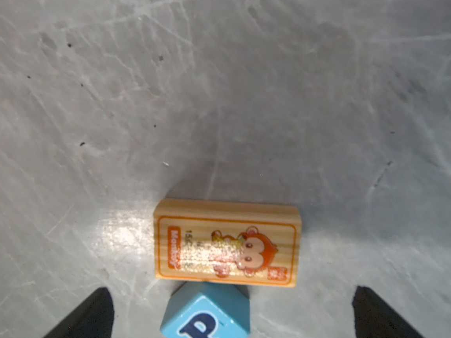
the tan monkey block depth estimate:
11 cm
